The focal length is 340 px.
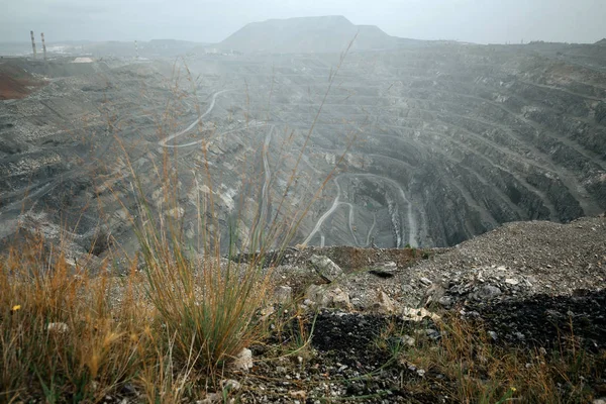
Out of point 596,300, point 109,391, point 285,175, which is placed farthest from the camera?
point 285,175

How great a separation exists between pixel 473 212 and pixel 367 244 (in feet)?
32.0

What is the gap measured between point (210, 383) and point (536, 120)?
39.4 m

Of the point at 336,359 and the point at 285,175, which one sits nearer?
the point at 336,359

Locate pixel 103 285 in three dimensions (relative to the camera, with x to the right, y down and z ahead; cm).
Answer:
(-112, 47, 192)

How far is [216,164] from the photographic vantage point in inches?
1298

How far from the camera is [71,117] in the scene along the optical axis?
2830 cm

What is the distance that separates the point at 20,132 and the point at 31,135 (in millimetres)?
641

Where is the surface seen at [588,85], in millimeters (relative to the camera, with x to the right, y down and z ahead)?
(25540, -10442, 30484)

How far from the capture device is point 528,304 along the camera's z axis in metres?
3.61

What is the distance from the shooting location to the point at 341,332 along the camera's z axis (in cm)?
269

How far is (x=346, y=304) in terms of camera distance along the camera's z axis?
5.11 meters

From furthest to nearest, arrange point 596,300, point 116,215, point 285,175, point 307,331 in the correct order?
point 285,175, point 116,215, point 596,300, point 307,331

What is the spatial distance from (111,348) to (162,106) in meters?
38.3

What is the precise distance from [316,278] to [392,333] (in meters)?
5.24

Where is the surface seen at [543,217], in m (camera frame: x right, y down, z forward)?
(17.29, 1.12, 24.44)

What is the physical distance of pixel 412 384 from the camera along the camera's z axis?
6.68ft

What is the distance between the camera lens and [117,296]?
5.11 m

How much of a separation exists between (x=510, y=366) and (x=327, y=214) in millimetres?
33394

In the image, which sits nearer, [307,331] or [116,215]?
[307,331]

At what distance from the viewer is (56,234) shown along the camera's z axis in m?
17.7

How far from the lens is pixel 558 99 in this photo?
32000 millimetres
